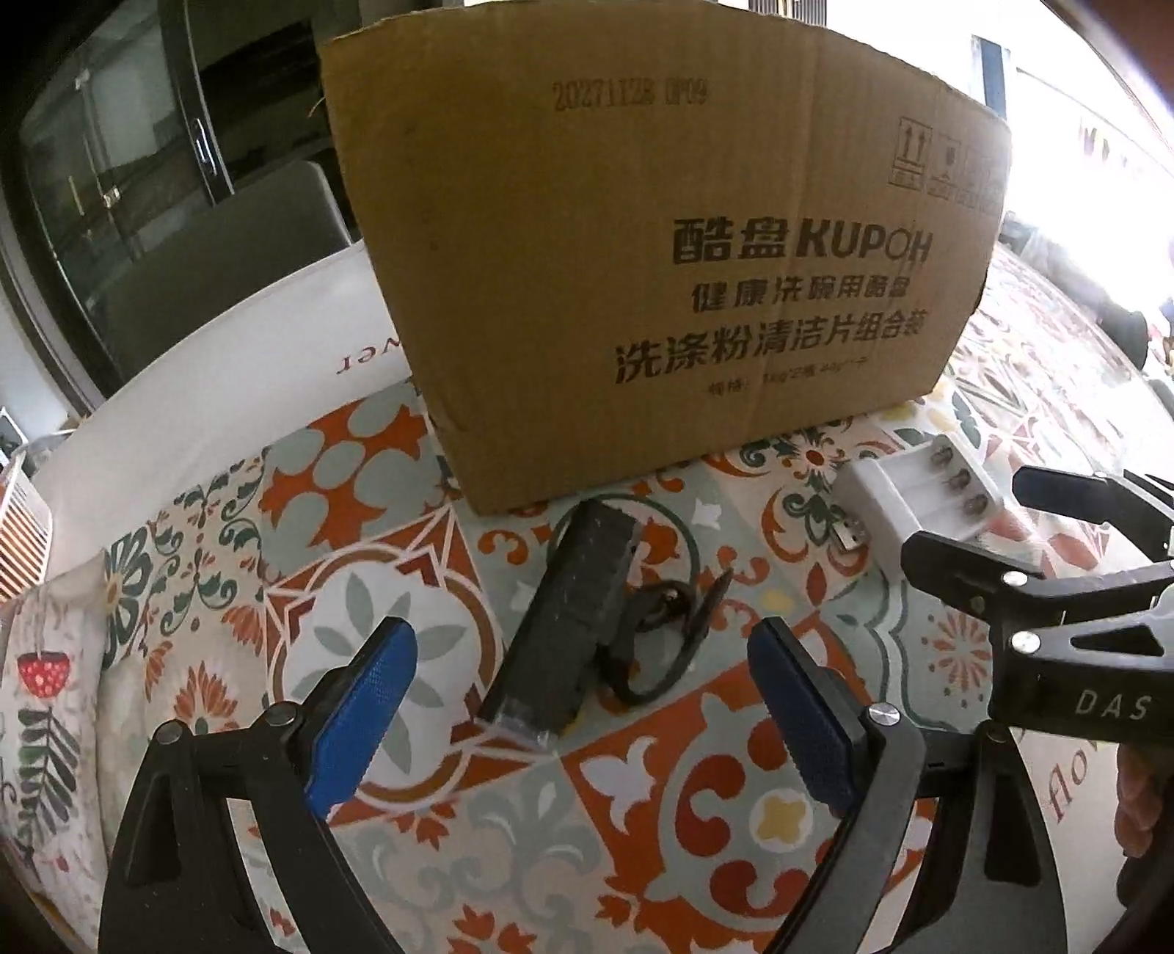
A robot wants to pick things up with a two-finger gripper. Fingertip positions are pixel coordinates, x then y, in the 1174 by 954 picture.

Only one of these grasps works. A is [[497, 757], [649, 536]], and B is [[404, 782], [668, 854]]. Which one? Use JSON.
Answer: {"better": "A", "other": "misses"}

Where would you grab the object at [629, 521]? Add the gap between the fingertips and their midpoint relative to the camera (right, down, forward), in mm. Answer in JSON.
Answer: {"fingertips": [[470, 613], [715, 675]], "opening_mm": 77, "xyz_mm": [2, 43, 128]}

